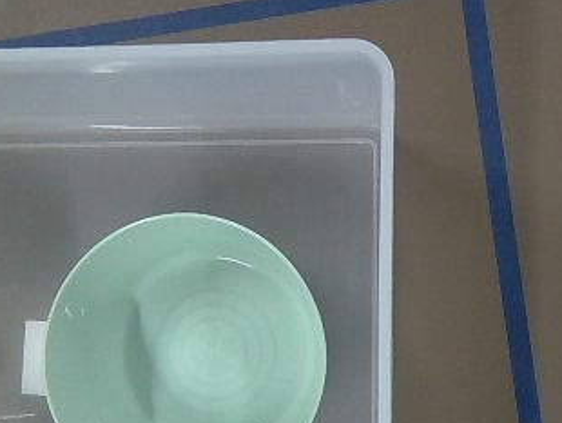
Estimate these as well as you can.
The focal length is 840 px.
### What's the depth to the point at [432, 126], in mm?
385 mm

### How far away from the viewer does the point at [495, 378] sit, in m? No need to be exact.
0.37 m

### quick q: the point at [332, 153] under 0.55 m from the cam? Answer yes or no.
yes

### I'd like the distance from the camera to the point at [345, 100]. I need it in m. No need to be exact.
0.35 m

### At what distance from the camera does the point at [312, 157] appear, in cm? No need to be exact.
39 cm

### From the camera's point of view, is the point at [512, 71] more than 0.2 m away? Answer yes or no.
yes

